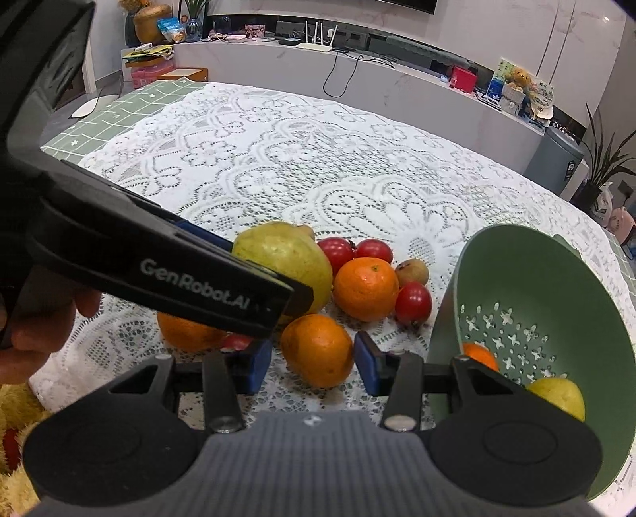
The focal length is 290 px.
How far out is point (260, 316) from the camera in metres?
0.092

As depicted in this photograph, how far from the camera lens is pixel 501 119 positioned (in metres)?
1.223

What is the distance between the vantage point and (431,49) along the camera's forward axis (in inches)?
52.01

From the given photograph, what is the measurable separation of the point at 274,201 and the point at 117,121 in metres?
0.368

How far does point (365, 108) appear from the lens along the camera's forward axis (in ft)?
4.892

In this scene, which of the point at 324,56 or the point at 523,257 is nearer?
the point at 523,257

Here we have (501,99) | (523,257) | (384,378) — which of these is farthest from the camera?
(501,99)

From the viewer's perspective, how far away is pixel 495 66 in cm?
119.6

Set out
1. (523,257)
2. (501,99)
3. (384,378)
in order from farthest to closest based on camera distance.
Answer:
(501,99) → (523,257) → (384,378)

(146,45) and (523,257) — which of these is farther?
(146,45)

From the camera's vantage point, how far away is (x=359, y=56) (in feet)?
4.438

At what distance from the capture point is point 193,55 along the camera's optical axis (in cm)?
150.7

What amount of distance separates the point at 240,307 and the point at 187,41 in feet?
7.526

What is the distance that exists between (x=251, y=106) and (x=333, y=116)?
0.138 m

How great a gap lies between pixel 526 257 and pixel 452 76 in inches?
67.43

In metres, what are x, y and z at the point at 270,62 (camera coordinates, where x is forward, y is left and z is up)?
(1.443, 0.250, 1.212)

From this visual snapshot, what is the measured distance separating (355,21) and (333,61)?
366mm

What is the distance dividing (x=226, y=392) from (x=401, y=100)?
1694mm

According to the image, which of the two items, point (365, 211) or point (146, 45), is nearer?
point (365, 211)

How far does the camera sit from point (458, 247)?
27.7cm

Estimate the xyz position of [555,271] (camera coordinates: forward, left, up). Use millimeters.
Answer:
(188, -202, -3)

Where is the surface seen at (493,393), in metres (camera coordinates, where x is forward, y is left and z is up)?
(0.067, -0.051, -0.035)

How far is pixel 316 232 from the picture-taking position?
266 mm
